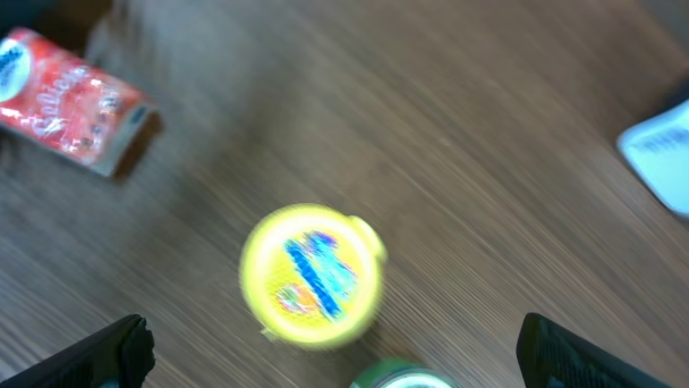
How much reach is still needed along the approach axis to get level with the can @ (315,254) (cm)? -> 5.0 cm in the pointing direction.
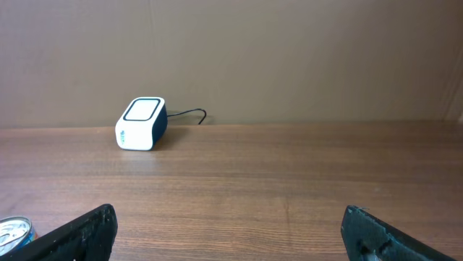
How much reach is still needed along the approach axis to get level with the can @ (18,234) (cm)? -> 13.6 cm in the pointing direction.
